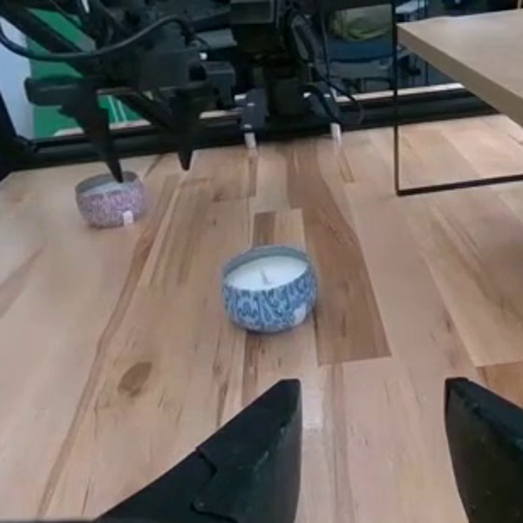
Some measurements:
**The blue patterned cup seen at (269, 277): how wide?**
5.9 cm

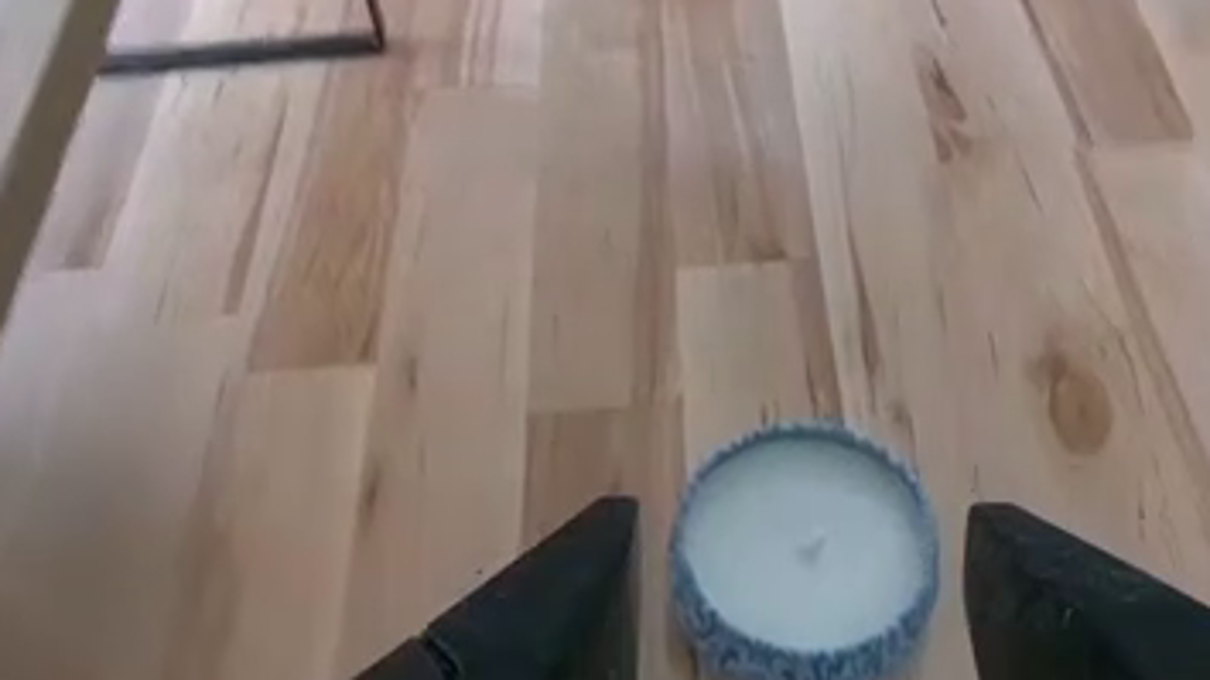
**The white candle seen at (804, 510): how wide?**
5.5 cm

